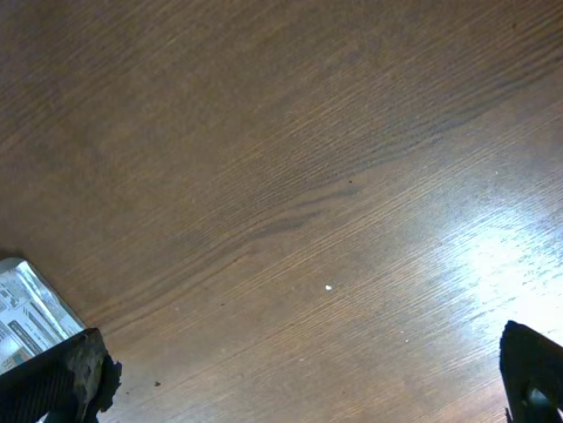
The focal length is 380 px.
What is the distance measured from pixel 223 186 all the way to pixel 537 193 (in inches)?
9.83

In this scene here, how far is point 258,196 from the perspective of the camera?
0.305 m

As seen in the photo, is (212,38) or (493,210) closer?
(212,38)

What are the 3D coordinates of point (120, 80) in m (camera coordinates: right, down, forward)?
(-0.122, -0.099, 0.288)

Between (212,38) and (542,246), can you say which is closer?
(212,38)

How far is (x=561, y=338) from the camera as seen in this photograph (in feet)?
1.066

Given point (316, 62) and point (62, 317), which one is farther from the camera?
point (62, 317)

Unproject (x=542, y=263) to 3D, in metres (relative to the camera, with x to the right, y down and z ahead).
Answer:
(0.217, 0.043, 0.310)

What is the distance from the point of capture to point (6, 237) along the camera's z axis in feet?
1.052

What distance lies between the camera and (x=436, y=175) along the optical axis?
29.6 cm

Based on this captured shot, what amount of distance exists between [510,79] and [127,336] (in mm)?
377

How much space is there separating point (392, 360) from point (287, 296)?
0.111m

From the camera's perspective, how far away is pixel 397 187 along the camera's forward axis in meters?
0.299

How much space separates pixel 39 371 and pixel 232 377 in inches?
11.65

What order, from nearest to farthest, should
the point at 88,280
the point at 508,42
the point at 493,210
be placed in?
the point at 508,42, the point at 493,210, the point at 88,280

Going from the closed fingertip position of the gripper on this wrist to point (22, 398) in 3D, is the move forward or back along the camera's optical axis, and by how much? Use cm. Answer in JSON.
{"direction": "back", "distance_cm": 2.7}

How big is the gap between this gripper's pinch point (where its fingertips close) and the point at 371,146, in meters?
0.225

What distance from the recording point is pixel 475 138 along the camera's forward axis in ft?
0.945

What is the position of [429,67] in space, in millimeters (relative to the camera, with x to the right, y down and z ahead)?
(110, -106, 278)

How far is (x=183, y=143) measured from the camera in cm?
29.7

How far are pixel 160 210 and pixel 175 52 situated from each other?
122 mm

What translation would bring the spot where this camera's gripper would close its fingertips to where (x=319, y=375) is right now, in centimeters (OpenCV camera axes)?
(3.3, 11.3, 24.6)

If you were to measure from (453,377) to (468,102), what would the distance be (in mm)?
238

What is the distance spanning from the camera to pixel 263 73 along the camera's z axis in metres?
0.283

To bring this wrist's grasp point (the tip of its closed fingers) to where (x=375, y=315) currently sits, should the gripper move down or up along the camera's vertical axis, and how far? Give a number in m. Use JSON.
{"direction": "down", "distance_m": 0.055}

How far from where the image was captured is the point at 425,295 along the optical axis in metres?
0.320

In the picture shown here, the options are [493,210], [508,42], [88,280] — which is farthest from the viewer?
[88,280]
